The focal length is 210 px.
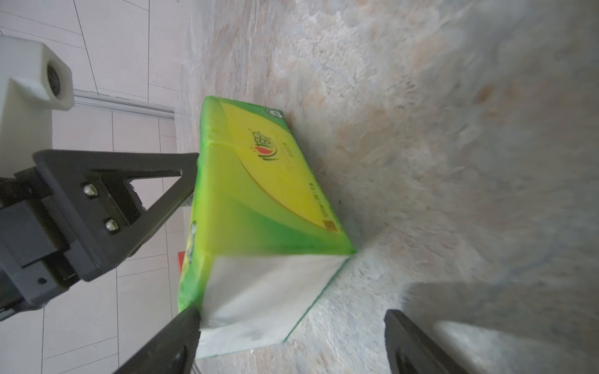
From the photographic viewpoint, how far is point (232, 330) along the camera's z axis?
110 mm

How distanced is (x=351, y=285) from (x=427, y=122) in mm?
89

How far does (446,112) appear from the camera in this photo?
83mm

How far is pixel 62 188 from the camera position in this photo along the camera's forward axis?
0.118m

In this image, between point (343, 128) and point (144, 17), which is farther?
point (144, 17)

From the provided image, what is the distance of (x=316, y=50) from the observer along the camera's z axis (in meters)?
0.141

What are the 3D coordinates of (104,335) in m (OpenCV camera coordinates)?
(-0.481, 0.331, 0.540)

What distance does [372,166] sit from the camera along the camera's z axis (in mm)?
110

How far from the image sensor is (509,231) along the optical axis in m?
0.070

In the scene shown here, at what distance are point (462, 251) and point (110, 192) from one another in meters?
0.198

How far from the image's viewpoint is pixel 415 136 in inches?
3.64

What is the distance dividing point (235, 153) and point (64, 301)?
0.716 m

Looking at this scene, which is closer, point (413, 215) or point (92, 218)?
point (413, 215)

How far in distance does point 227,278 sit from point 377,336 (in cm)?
8.7

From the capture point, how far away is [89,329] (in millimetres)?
529

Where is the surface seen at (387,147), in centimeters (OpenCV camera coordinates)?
(4.8, -2.3, 10.3)

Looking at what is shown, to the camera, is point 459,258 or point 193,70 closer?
point 459,258

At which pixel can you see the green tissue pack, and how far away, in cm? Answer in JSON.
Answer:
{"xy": [265, 181], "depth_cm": 10.6}
